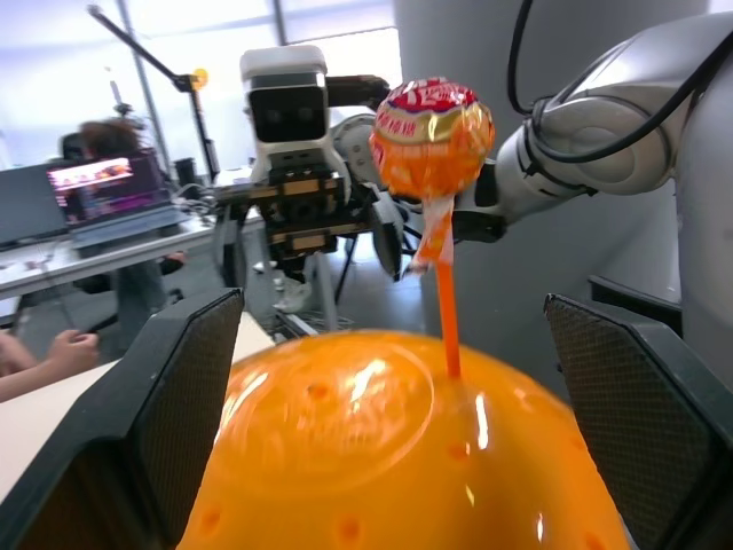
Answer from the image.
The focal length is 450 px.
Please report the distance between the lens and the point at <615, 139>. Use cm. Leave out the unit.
26.4
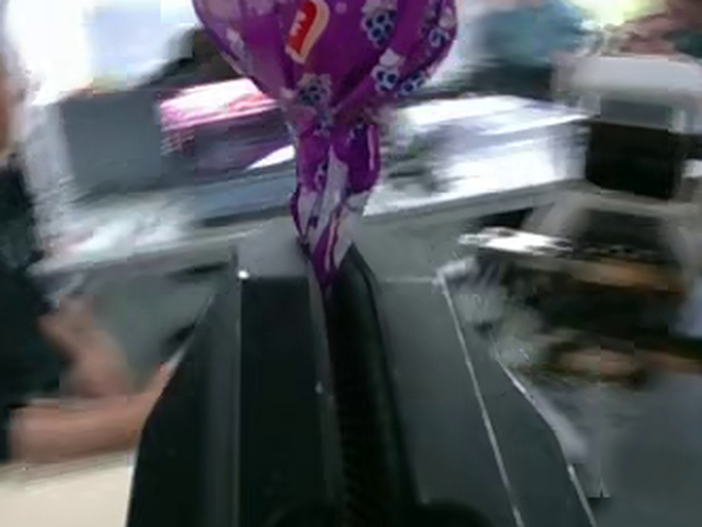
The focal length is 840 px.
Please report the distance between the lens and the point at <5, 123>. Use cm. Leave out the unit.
97.9
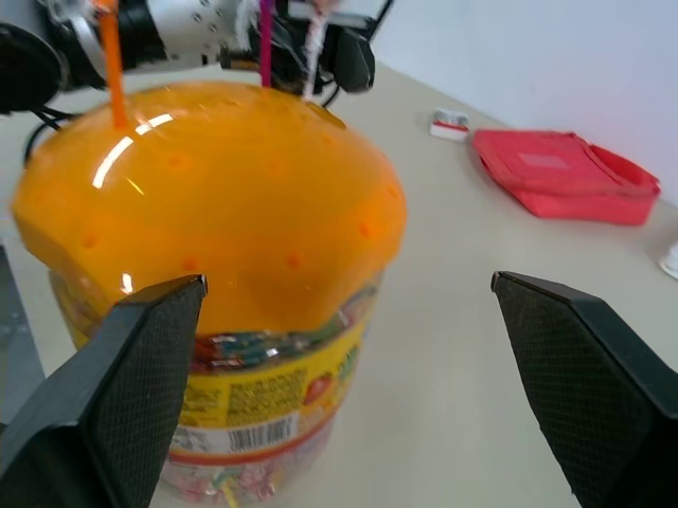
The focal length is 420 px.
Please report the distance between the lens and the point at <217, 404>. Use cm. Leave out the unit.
14.2
